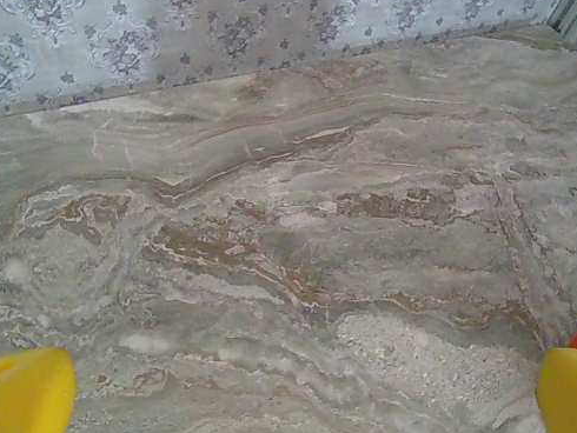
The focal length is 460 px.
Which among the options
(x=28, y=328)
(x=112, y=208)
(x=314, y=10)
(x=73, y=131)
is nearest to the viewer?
(x=28, y=328)

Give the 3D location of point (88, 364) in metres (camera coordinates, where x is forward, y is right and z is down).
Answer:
(0.308, -0.131, 0.097)

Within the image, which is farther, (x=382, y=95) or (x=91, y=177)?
(x=382, y=95)

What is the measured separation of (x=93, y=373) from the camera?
1.001 ft

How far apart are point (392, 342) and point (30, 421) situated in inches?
11.68

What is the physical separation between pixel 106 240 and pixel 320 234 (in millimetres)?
172

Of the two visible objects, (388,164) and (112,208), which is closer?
(112,208)

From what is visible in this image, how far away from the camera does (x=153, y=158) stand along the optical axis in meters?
0.42

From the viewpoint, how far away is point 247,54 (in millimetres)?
513

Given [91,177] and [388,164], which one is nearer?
[91,177]

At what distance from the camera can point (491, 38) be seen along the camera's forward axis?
0.63 metres

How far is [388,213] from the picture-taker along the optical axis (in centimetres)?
41.8

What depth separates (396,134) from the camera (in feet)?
1.58

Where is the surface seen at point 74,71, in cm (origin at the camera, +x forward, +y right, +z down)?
(44.1, -20.5, -14.0)

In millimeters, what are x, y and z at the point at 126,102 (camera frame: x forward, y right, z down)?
(455, -160, -112)

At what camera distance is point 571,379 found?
0.284 feet

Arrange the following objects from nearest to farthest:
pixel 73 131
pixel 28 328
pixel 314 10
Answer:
pixel 28 328, pixel 73 131, pixel 314 10

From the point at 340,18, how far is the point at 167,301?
38.0 cm

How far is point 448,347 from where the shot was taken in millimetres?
349

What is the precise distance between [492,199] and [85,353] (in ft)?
1.23

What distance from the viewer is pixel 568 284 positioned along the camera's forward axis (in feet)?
1.31

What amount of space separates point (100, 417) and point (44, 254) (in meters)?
0.13

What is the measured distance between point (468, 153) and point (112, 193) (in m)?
0.35
